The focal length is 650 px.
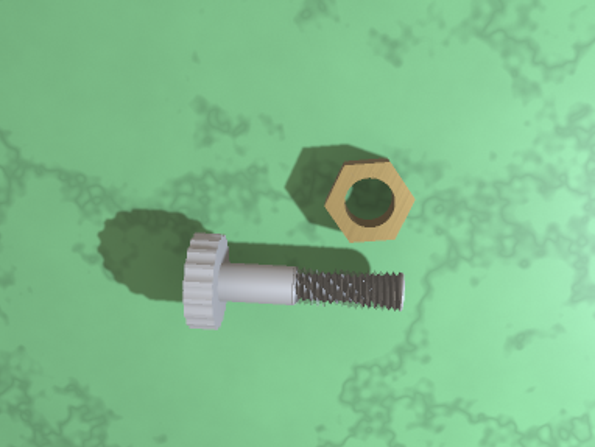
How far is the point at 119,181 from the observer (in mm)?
344

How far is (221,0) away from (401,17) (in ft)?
0.290

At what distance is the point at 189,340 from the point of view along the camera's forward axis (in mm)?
359

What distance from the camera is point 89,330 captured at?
0.362 metres

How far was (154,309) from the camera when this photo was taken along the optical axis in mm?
357

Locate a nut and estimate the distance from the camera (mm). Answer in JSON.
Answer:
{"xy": [376, 225], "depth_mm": 322}

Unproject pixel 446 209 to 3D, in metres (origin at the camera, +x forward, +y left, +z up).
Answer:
(0.335, -0.077, 0.007)

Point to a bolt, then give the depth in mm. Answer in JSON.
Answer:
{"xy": [271, 284], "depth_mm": 315}

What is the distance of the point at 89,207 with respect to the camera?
0.348 m

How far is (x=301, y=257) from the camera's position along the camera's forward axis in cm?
34.5

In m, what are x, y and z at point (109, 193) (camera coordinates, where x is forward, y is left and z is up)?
(0.346, 0.099, 0.016)

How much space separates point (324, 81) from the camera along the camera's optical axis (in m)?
0.326

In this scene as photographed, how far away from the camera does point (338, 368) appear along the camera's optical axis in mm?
356
